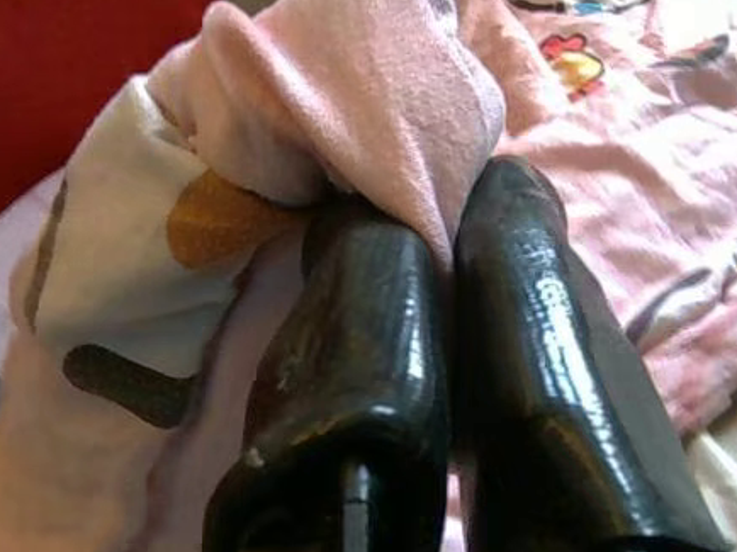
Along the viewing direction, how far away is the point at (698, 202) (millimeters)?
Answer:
397 millimeters.
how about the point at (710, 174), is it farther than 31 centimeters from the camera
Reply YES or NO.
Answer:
YES.
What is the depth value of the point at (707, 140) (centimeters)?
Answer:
42.6 centimeters.
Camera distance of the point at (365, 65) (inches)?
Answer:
2.9 inches.
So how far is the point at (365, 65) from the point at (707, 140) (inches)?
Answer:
16.5 inches.
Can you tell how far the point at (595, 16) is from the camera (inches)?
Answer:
25.7 inches.
